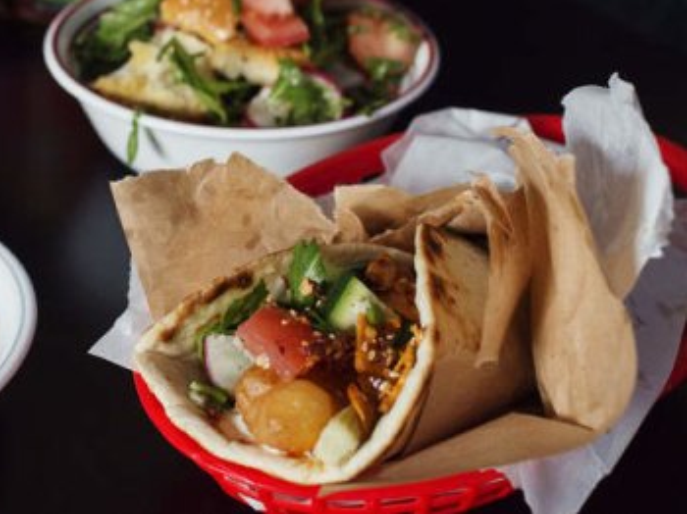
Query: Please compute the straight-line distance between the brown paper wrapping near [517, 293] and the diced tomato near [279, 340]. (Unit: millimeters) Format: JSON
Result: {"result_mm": 80}
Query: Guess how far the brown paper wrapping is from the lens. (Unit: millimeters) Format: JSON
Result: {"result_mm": 719}
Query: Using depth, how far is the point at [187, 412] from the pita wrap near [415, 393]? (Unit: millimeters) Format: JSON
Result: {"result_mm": 76}
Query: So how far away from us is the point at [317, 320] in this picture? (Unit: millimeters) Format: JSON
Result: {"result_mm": 742}
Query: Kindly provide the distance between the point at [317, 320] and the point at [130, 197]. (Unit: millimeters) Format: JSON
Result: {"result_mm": 87}
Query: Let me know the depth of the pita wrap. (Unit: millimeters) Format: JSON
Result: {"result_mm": 690}
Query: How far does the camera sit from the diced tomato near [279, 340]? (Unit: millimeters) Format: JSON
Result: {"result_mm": 724}
